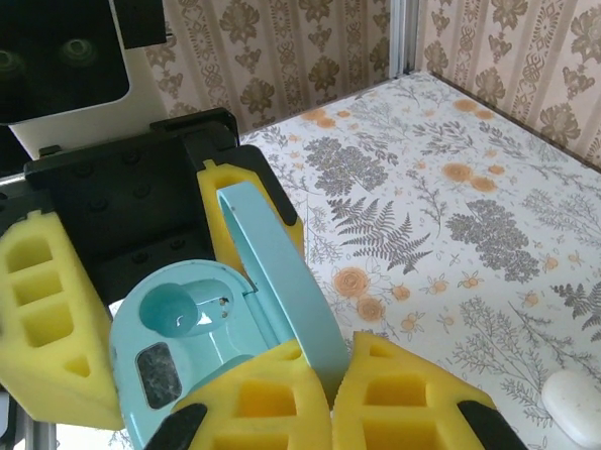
If I want the fingers aimed exactly at the lid, how do I shift them without going forward?
0.8 cm to the left / 2.7 cm up
quick check: the white pebble-like case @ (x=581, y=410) left or right of the tool tip
Right
Which way, up or down in the wrist camera picture, should the jaws move so they point straight at the white pebble-like case?
Down
